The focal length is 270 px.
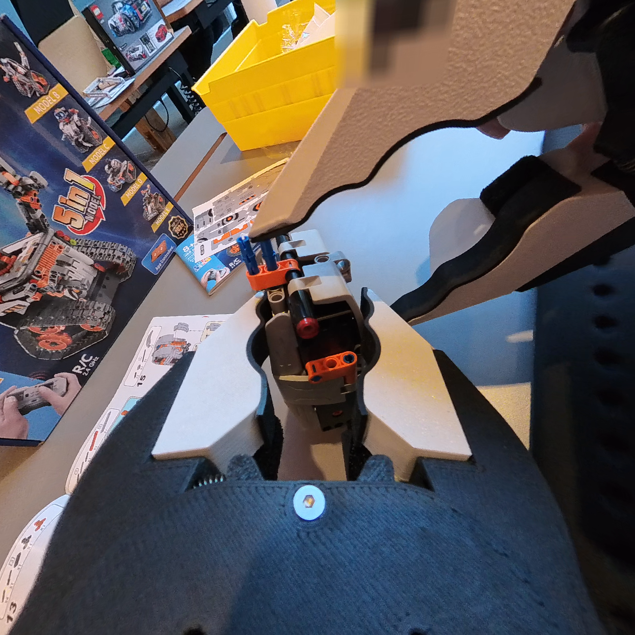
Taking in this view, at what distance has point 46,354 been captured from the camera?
0.900ft

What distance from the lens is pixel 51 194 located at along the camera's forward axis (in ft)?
0.833

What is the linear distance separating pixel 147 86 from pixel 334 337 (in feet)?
7.336

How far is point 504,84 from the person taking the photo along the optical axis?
0.064m

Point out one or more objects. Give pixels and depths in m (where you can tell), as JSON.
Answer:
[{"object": "yellow bin", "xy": [275, 86], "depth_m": 0.345}, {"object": "small blue booklet", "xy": [213, 271], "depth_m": 0.321}, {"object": "sticker sheet", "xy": [230, 216], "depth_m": 0.371}, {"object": "grey brick assembly", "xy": [319, 343]}, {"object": "grey table", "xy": [192, 165], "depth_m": 0.512}, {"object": "open instruction booklet", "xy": [144, 371], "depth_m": 0.285}]

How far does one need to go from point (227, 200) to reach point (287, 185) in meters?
0.359

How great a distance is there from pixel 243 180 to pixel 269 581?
0.454m

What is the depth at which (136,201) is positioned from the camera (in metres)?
0.320

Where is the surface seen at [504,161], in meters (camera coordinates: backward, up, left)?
(-0.255, 0.149, -0.179)

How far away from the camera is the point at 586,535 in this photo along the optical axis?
11.6 cm

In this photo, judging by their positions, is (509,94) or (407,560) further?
(509,94)

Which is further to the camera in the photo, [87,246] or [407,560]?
[87,246]

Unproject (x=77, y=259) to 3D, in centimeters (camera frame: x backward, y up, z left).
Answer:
(-28.0, 6.1, 25.2)

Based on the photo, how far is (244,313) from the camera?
0.369 ft

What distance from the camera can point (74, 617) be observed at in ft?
0.126

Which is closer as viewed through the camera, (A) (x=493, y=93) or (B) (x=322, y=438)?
(A) (x=493, y=93)

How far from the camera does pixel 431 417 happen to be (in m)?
0.070
